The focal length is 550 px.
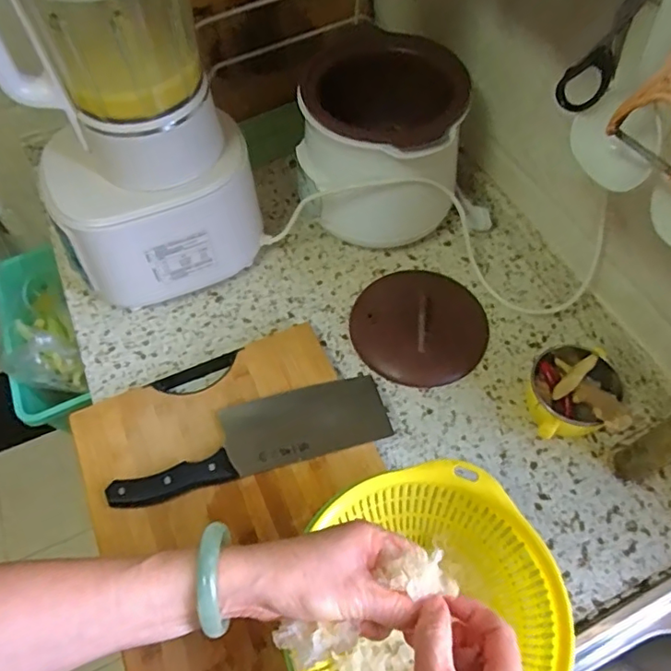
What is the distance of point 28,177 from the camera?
894 millimetres

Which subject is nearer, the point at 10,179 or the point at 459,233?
the point at 459,233

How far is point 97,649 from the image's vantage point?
0.33m

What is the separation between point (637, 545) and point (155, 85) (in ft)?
2.13

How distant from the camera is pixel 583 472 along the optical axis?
595 millimetres

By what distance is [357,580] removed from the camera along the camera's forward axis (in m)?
0.34

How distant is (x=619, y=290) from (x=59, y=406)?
706mm

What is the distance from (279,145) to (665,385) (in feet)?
2.09

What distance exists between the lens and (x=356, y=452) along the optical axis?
0.59m

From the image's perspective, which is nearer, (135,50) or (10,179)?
(135,50)

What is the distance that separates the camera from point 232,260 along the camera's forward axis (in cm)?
70.6

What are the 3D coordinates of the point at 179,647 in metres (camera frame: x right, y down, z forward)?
(-0.140, 0.280, 0.496)

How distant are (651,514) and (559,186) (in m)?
0.38

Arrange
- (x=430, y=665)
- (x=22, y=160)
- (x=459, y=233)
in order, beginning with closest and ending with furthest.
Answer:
(x=430, y=665)
(x=459, y=233)
(x=22, y=160)

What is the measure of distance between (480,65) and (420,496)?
553mm

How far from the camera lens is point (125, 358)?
683 millimetres

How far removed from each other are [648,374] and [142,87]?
0.61 metres

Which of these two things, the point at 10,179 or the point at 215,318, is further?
the point at 10,179

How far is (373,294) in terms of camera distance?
71.1 centimetres

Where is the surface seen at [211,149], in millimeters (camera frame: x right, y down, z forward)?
(-140, -210, 624)

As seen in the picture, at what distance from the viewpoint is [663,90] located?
34.1 cm

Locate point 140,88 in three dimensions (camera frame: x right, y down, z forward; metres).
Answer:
(-0.182, -0.230, 0.515)

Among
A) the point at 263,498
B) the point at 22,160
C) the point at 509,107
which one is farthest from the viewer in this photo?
the point at 22,160
